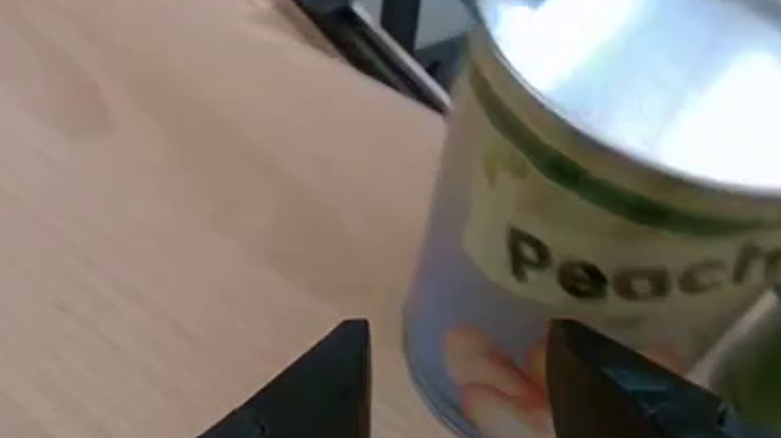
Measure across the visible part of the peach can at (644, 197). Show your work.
Real size ≈ 6.4 cm
Edges: (477, 16), (748, 309)
Size in the image = √((748 - 477)² + (309 - 16)²) = 399 px
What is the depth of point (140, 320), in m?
0.17
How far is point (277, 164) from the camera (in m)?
0.21
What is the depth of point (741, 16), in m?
0.11
